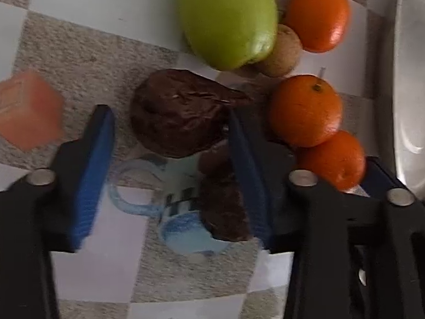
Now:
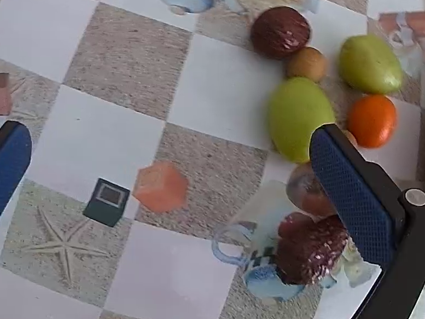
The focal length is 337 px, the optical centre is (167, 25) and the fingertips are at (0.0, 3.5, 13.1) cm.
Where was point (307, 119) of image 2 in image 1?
[237, 2]
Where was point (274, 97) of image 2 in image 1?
out of view
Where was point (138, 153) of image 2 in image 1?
out of view
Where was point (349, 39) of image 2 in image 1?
out of view
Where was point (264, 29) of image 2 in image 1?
out of view
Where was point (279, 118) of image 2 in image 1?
[195, 2]
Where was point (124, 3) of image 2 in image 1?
out of view
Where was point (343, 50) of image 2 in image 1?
out of view
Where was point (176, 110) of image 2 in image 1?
out of view
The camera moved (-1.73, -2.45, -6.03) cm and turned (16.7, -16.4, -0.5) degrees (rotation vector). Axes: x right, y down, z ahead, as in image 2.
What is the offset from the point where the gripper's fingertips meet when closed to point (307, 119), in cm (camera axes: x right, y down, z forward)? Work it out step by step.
In image 1: (237, 2)
Lens distortion: too large to triangulate
Depth by eye ≈ 16.7 cm
Right of the camera ≈ 7.6 cm
Down from the camera ≈ 5.1 cm
Offset = (right, down, depth) - fingertips = (7.6, 5.1, 16.7) - (0.0, 3.5, 13.1) = (7.6, 1.6, 3.6) cm
If I closed now, would that point be between the fingertips? no
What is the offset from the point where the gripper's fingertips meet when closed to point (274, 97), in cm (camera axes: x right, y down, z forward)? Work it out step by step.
In image 1: out of view, so can't triangulate
Depth by eye ≈ 18.5 cm
Right of the camera ≈ 6.2 cm
Down from the camera ≈ 4.2 cm
Offset = (right, down, depth) - fingertips = (6.2, 4.2, 18.5) - (0.0, 3.5, 13.1) = (6.2, 0.7, 5.4) cm
If I closed now, would that point be between the fingertips? no
